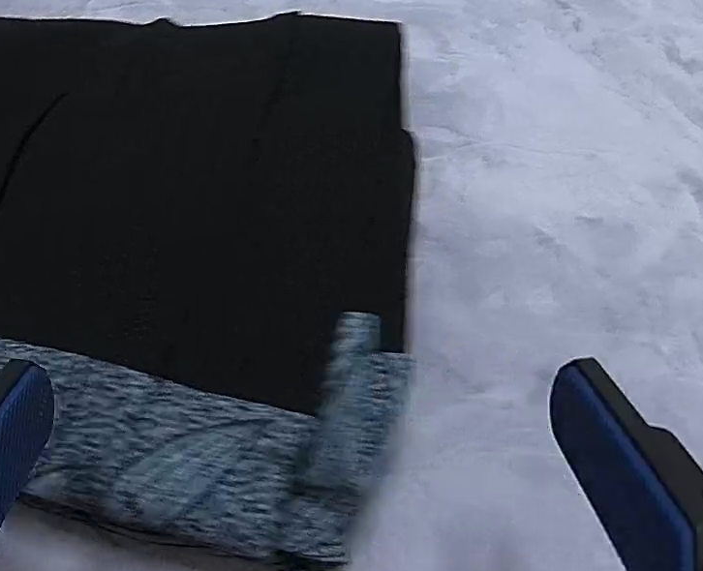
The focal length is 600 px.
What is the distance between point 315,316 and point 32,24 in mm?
187

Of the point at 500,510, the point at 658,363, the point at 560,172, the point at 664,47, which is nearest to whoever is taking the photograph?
the point at 500,510

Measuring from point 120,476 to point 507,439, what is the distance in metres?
0.133

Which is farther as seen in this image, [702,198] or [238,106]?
[702,198]

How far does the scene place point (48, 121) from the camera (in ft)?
0.625

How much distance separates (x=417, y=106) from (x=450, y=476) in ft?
0.590

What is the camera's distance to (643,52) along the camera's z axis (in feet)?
1.150

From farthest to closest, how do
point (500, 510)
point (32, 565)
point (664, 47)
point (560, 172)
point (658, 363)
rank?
point (664, 47)
point (560, 172)
point (658, 363)
point (500, 510)
point (32, 565)

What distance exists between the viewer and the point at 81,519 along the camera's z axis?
17.0cm

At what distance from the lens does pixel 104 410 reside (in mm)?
142

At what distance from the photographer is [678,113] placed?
0.319 meters

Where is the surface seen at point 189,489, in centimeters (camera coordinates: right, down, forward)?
(-3.8, 5.0, 13.4)

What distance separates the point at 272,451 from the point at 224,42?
0.512 ft

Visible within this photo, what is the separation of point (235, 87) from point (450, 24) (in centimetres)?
18.7

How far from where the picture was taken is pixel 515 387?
0.216m

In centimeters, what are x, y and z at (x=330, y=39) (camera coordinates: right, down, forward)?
(-0.7, -9.4, 21.5)

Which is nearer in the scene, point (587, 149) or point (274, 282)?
point (274, 282)

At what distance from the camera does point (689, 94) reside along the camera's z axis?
335 mm

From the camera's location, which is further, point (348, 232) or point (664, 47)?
point (664, 47)

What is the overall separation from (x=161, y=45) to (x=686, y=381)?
257 mm

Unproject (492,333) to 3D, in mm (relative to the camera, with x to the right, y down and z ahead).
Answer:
(54, 19, 225)

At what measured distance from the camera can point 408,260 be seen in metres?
0.194

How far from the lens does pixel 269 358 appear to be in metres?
0.154
